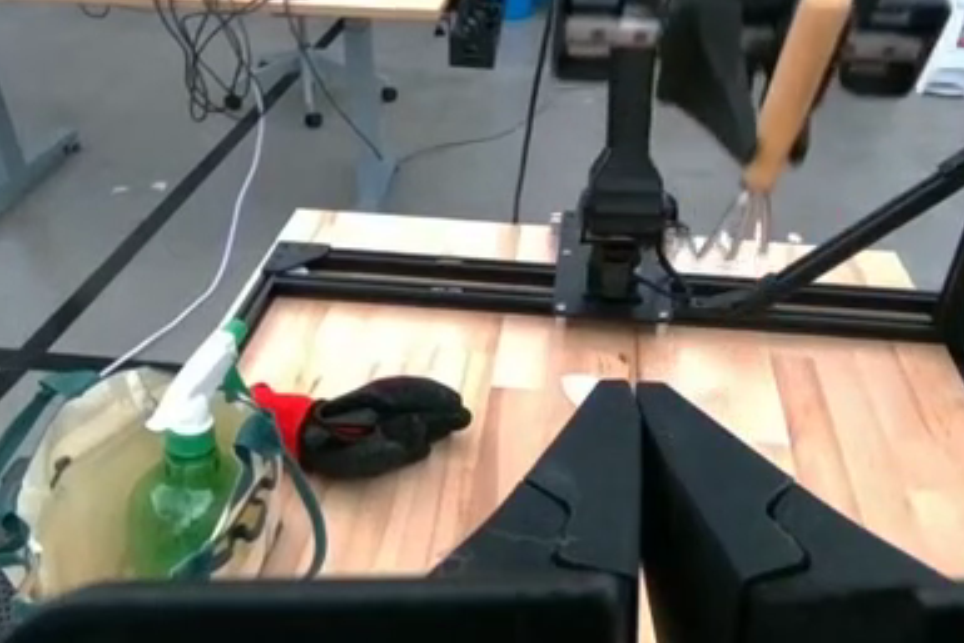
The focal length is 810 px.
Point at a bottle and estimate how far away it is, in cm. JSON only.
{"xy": [181, 499], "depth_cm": 51.9}
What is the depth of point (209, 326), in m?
2.204
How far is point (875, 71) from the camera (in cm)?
40.3
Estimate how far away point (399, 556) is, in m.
0.615
